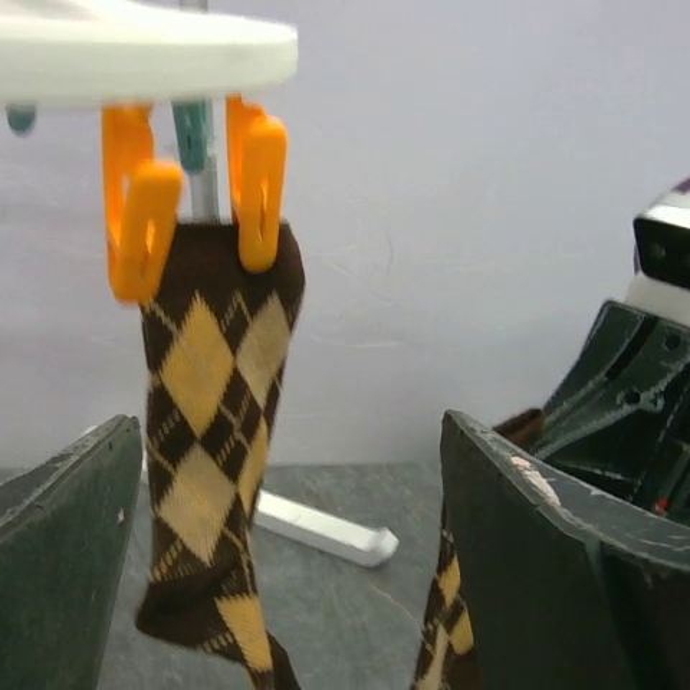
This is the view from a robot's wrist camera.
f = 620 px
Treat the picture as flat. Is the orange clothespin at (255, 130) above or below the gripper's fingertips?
above
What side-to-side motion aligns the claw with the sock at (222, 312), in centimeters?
left 2.6 centimeters
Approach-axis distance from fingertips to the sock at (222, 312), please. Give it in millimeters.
80 millimeters
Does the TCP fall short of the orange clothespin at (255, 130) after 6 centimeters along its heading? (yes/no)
yes
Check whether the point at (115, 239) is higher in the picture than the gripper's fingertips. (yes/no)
yes
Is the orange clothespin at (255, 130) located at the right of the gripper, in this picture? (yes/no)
no
